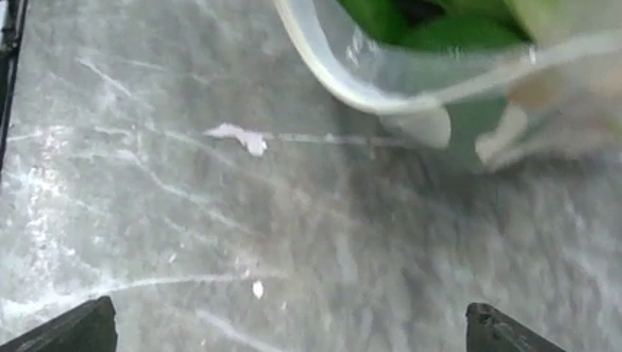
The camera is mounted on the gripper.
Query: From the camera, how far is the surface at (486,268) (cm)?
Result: 33.3 centimetres.
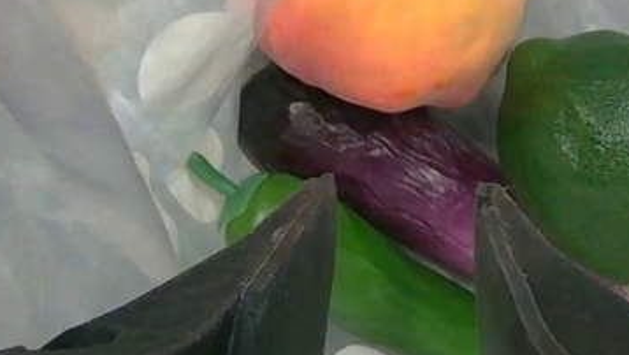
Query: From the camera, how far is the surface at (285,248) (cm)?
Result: 10.9 centimetres.
